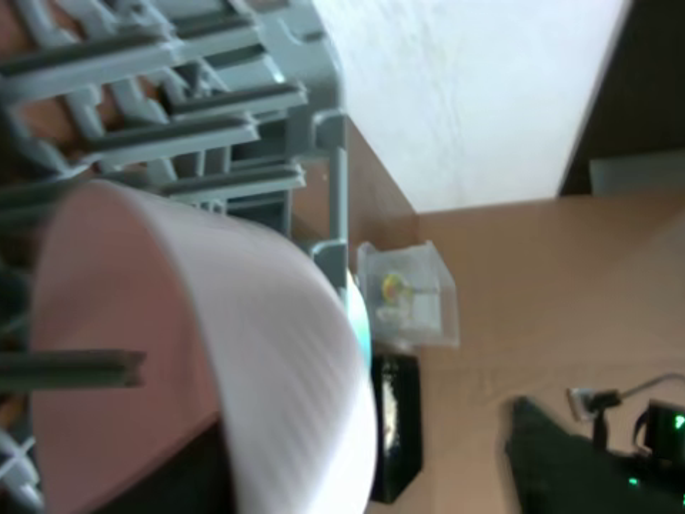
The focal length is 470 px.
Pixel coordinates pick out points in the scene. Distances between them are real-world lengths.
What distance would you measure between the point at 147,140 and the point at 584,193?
1.116 metres

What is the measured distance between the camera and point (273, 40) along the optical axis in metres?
0.301

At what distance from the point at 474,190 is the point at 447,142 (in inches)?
11.56

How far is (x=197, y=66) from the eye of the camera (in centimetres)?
30.8

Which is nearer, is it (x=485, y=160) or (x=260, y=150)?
(x=260, y=150)

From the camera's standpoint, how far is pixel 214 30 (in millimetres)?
293

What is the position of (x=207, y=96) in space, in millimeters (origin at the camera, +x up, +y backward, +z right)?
(105, -311, -87)

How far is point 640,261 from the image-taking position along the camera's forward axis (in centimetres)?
102.8

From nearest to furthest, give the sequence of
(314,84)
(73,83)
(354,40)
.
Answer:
(73,83) < (314,84) < (354,40)

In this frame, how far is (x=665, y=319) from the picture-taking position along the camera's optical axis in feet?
3.260

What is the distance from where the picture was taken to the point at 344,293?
0.283m

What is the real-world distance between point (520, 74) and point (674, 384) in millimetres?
817

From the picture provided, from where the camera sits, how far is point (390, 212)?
2.978ft

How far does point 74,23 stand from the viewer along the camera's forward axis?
0.236 m

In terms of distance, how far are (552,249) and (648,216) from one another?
23.3cm

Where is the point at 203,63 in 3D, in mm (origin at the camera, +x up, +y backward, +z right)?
(128, -314, -91)

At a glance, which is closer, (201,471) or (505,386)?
(201,471)

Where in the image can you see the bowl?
[249,329]
